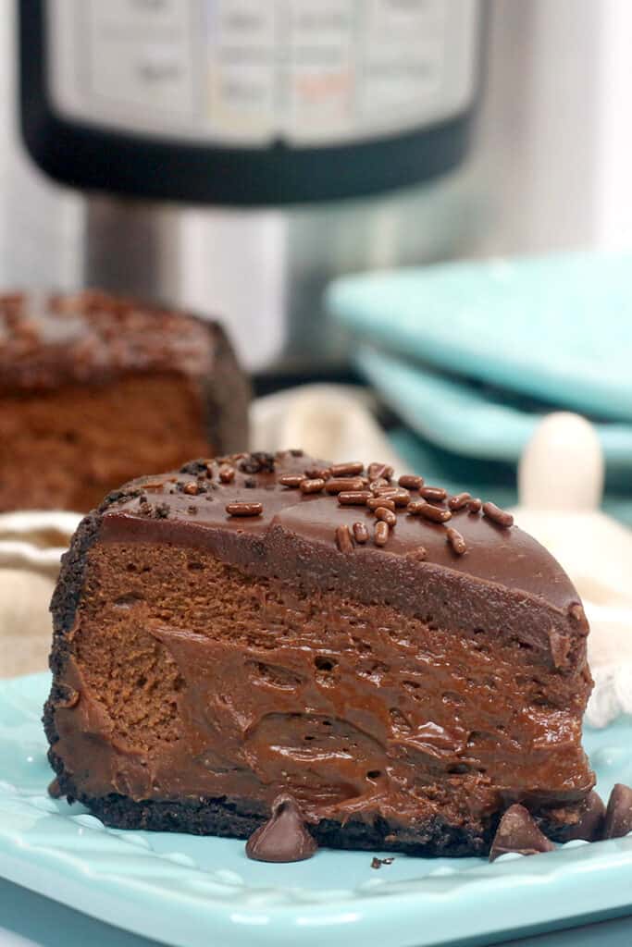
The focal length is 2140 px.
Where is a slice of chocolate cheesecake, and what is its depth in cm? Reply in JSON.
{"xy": [317, 659], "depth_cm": 33.4}
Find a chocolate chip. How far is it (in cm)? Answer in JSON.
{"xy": [282, 834], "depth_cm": 32.0}
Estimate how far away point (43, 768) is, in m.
0.347
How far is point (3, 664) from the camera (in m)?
0.386
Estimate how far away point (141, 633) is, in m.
0.339
